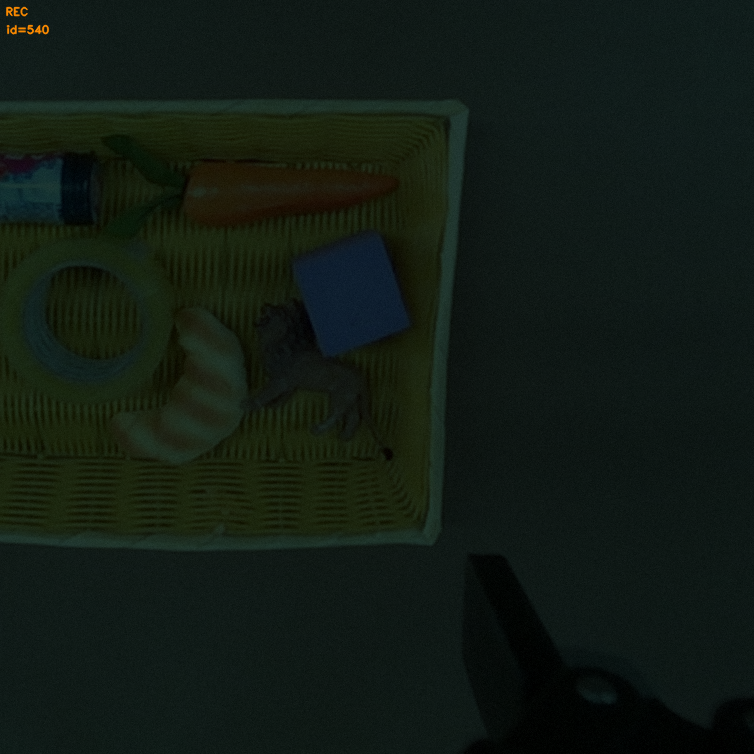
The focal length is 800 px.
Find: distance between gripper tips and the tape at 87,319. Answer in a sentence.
The Euclidean distance from the gripper fingertips to the tape at 87,319 is 42.7 centimeters.

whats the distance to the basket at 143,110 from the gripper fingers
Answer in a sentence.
From the fingertips, the distance to the basket at 143,110 comes to 36.5 centimeters.

